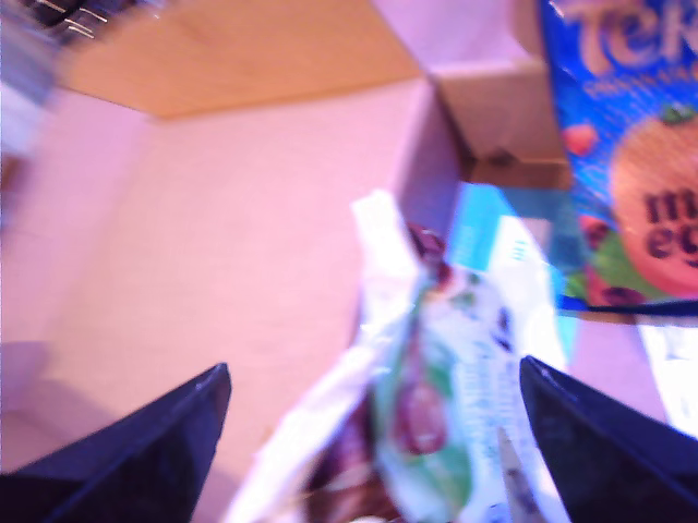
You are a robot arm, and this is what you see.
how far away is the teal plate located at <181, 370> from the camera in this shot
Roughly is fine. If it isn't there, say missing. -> missing
